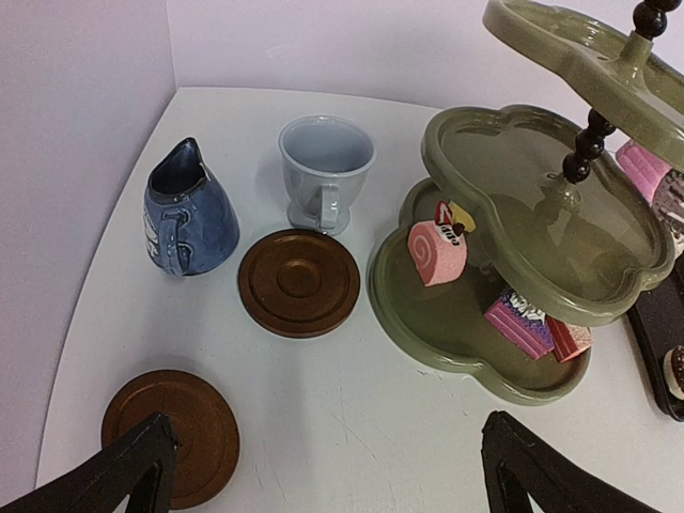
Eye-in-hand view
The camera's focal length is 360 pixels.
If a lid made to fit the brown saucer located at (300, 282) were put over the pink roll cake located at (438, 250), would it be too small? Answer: No
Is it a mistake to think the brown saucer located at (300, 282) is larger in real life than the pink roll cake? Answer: No
